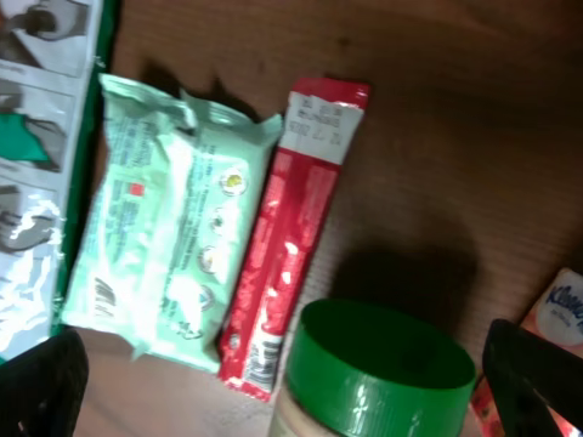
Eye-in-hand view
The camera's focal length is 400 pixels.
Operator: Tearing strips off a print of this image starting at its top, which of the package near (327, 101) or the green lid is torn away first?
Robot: The package.
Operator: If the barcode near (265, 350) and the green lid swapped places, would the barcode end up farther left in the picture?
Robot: No.
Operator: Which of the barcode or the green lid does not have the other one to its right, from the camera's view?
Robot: The green lid.
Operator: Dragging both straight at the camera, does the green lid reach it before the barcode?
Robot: Yes.
